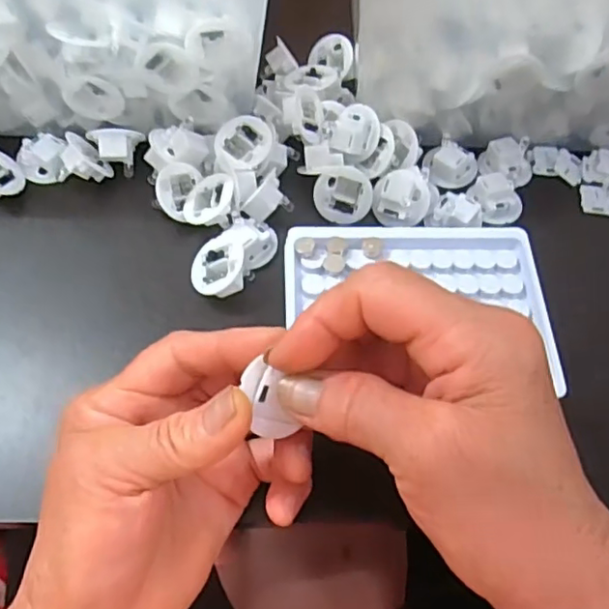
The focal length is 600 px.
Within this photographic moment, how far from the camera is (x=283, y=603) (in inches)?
35.64

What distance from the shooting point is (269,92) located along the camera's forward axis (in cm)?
38.3

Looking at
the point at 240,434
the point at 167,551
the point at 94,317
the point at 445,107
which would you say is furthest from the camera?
the point at 445,107

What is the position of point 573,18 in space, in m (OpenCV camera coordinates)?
(0.143, -0.152, 0.319)

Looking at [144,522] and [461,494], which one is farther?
[144,522]

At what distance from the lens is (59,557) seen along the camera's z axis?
209 millimetres

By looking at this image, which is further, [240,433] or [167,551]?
[167,551]

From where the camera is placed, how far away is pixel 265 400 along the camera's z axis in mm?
220

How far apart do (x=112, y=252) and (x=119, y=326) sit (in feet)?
0.152

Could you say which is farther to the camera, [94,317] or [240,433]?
[94,317]

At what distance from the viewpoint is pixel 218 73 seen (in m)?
0.322

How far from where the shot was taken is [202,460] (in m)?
0.210

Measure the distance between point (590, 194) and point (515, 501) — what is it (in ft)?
0.854

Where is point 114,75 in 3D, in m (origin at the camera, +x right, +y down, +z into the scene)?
(-0.102, -0.123, 0.322)

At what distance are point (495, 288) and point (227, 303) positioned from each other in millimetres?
140

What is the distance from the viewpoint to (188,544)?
234mm

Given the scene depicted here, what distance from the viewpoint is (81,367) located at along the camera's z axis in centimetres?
29.9

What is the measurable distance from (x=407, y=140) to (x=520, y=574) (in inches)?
9.87

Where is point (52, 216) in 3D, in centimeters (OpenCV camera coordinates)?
(-14.6, -5.1, 34.8)

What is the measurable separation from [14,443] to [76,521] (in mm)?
90

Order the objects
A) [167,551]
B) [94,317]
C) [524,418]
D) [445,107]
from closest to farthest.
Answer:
1. [524,418]
2. [167,551]
3. [94,317]
4. [445,107]

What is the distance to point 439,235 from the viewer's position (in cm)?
32.6

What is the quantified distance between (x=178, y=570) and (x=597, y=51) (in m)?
0.318
